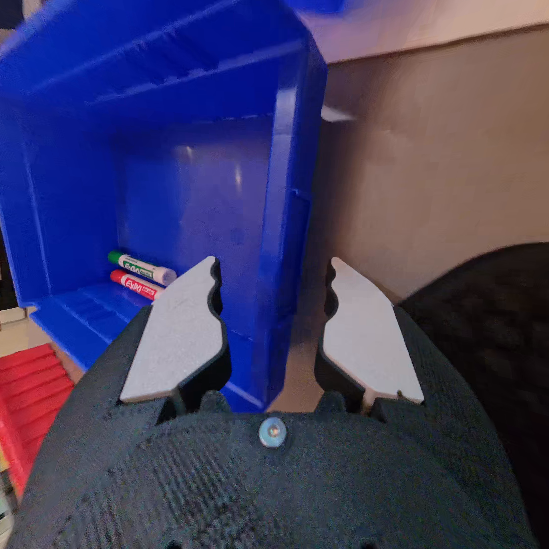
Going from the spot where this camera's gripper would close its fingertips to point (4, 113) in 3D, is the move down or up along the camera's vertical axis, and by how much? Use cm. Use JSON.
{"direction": "up", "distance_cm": 13.3}

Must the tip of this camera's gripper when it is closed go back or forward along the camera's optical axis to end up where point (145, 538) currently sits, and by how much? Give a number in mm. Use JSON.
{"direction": "back", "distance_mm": 108}

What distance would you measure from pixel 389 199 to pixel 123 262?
0.29 metres

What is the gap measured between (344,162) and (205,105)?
109 mm

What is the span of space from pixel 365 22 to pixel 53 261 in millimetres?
352

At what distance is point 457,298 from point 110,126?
342mm

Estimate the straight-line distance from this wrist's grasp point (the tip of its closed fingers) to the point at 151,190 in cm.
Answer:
19.3

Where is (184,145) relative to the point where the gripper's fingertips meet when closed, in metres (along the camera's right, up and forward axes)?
(-0.084, 0.112, 0.072)

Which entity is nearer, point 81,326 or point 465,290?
point 465,290

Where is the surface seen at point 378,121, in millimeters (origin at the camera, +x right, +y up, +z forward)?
(60, 88, 133)

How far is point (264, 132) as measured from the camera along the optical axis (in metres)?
0.17

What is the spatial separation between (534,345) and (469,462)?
0.300 feet

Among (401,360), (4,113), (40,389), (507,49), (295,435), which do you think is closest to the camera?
(295,435)

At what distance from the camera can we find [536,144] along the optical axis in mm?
103

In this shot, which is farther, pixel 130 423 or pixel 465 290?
pixel 465 290

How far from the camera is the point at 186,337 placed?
0.08 m

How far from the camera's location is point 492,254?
11.3 cm

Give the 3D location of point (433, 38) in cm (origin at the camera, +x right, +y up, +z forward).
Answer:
(7.8, 11.6, 11.3)

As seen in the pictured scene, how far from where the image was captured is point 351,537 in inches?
1.47

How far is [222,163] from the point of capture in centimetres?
19.8

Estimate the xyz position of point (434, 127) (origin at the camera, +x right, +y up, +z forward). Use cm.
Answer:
(8.4, 7.7, 12.0)

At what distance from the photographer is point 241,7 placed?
0.286 ft

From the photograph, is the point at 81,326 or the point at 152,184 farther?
the point at 152,184

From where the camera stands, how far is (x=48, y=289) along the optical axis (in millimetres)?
266

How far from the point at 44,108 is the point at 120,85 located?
126mm

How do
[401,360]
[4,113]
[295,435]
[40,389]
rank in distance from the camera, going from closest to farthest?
[295,435] < [401,360] < [4,113] < [40,389]

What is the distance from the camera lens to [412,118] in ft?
0.41
